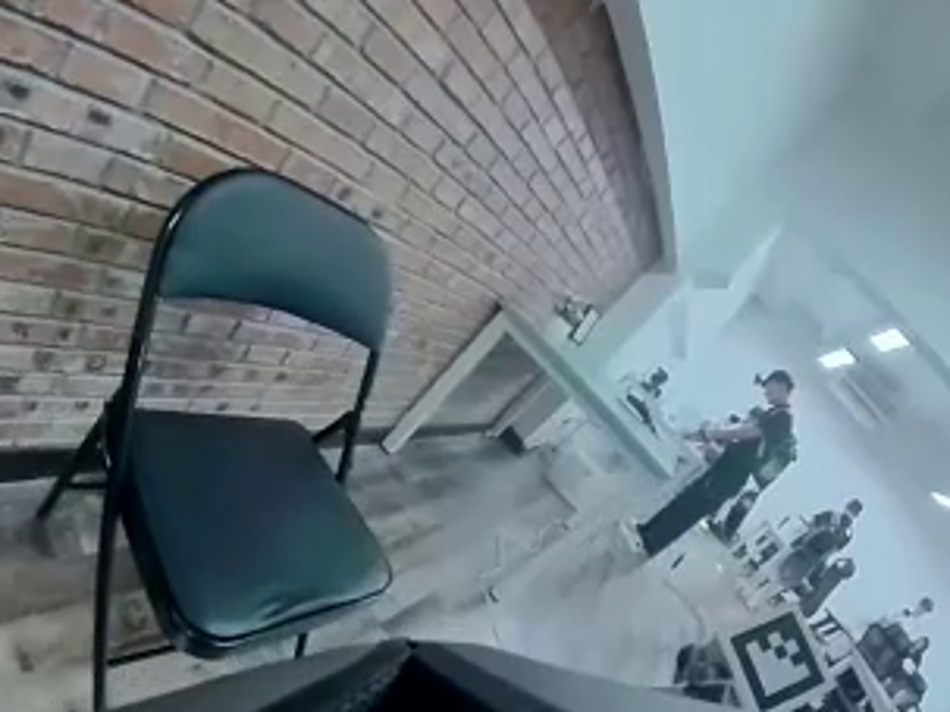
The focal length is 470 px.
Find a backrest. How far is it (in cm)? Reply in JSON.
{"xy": [249, 236], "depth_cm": 57.6}
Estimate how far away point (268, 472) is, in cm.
74.6
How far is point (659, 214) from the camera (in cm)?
176.7
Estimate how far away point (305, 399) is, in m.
1.314
